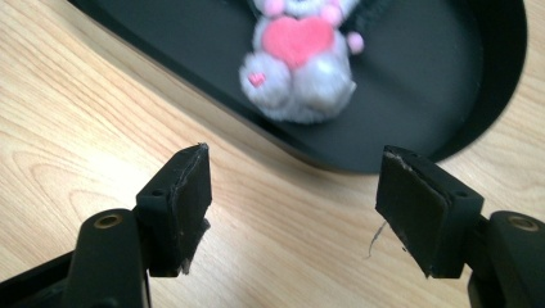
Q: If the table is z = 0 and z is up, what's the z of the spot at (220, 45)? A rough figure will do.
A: 0 centimeters
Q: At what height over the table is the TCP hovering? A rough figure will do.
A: 5 centimeters
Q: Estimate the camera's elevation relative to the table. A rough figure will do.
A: 17 centimeters
